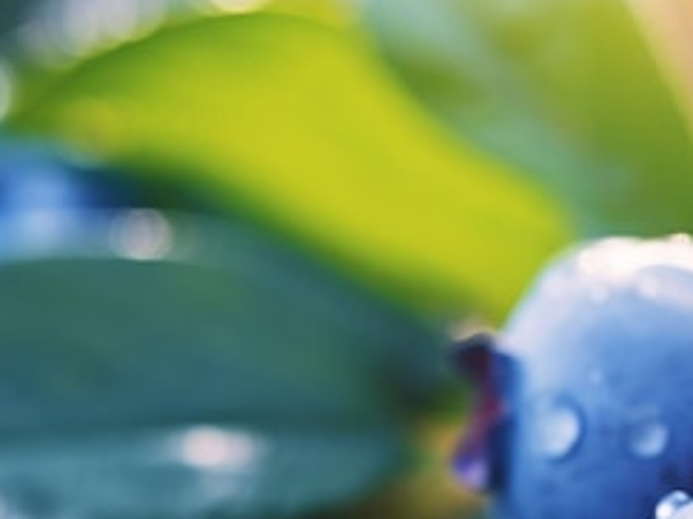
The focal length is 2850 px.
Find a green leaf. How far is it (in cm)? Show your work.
Position in the image: (312, 149)
Opposite edges: (38, 75), (551, 252)
Size in pixels = sqrt((551 - 38)^2 + (252 - 75)^2) = 543 px
True size ≈ 3.0 cm
Distance from the camera = focal length * true size / size in pixels = 2850 * 3.0 / 543 = 15.7 cm
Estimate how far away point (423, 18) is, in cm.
14.3
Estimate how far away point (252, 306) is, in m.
0.152
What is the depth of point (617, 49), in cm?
14.4
